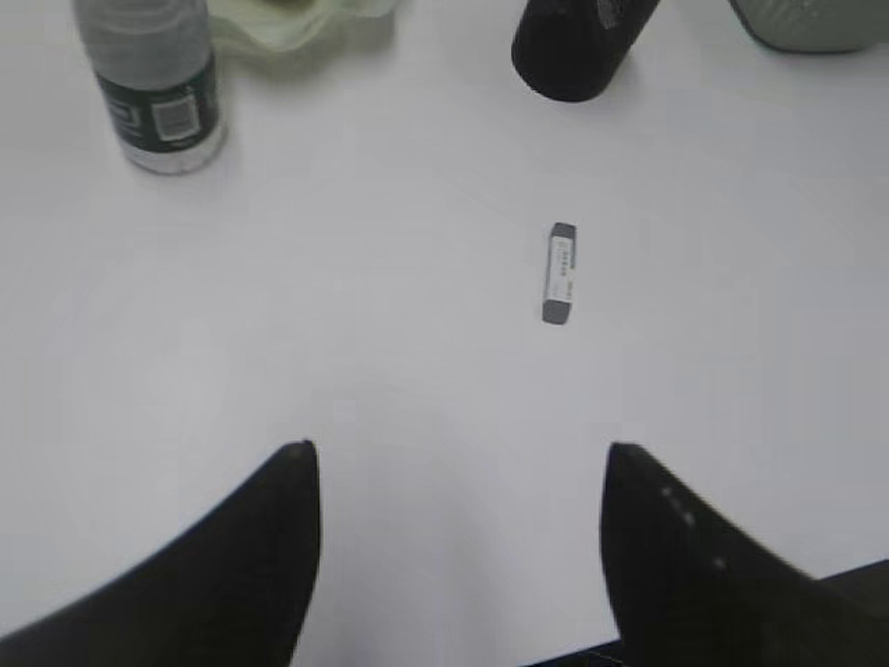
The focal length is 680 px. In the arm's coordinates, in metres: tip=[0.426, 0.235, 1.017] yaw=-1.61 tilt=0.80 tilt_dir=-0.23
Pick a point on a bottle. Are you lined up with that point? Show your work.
Bottle: pixel (153, 75)
Spot straight below the gripper: (358, 571)
Error right in the image ≈ -0.114 m
Error up in the image ≈ 0.212 m
Image right, in the arm's axes = (cos(yaw), sin(yaw)) = (cos(-1.61), sin(-1.61)) = (-0.039, -0.999)
Image up, in the arm's axes = (-sin(yaw), cos(yaw)) = (0.999, -0.039)
Move = error right × image right + error up × image up = -0.114 × (-0.039, -0.999) + 0.212 × (0.999, -0.039) = (0.216, 0.106) m
Goal = tip + move = (0.426, 0.235) + (0.216, 0.106) = (0.642, 0.341) m
Distance to move = √(0.216² + 0.106²) = 0.241 m
Lined up (within 0.02 m)? 0.241 ≥ 0.02, so no
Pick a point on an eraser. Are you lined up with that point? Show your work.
Eraser: pixel (560, 273)
Spot straight below the gripper: (358, 571)
Error right in the image ≈ 0.114 m
Error up in the image ≈ 0.174 m
Image right, in the arm's axes = (cos(yaw), sin(yaw)) = (cos(-1.61), sin(-1.61)) = (-0.039, -0.999)
Image up, in the arm's axes = (-sin(yaw), cos(yaw)) = (0.999, -0.039)
Move = error right × image right + error up × image up = 0.114 × (-0.039, -0.999) + 0.174 × (0.999, -0.039) = (0.169, -0.121) m
Goal = tip + move = (0.426, 0.235) + (0.169, -0.121) = (0.595, 0.114) m
Distance to move = √(0.169² + (-0.121)²) = 0.208 m
Lined up (within 0.02 m)? 0.208 ≥ 0.02, so no
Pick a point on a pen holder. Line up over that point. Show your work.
Pen holder: pixel (578, 49)
Spot straight below the gripper: (358, 571)
Error right in the image ≈ 0.122 m
Error up in the image ≈ 0.318 m
Image right, in the arm's axes = (cos(yaw), sin(yaw)) = (cos(-1.61), sin(-1.61)) = (-0.039, -0.999)
Image up, in the arm's axes = (-sin(yaw), cos(yaw)) = (0.999, -0.039)
Move = error right × image right + error up × image up = 0.122 × (-0.039, -0.999) + 0.318 × (0.999, -0.039) = (0.313, -0.134) m
Goal = tip + move = (0.426, 0.235) + (0.313, -0.134) = (0.739, 0.101) m
Distance to move = √(0.313² + (-0.134)²) = 0.340 m
Lined up to begin with (within 0.02 m)? 0.340 ≥ 0.02, so no
